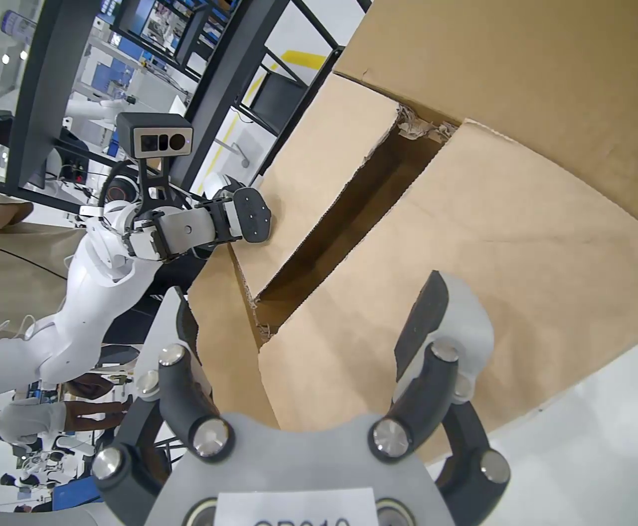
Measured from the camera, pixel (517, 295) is 10 centimeters away.
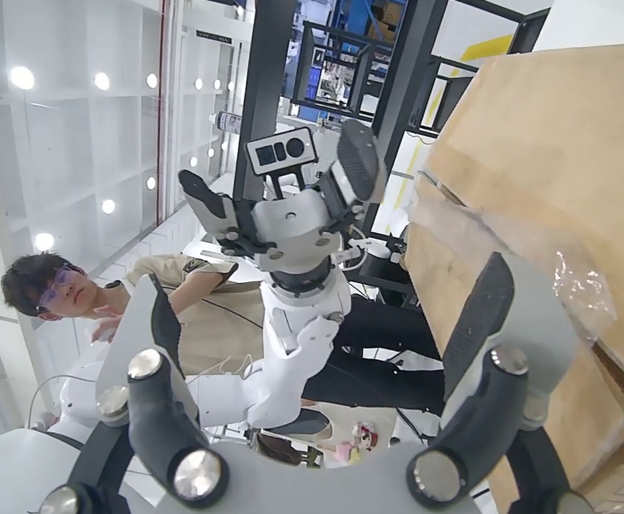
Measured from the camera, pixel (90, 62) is 406 centimeters away.
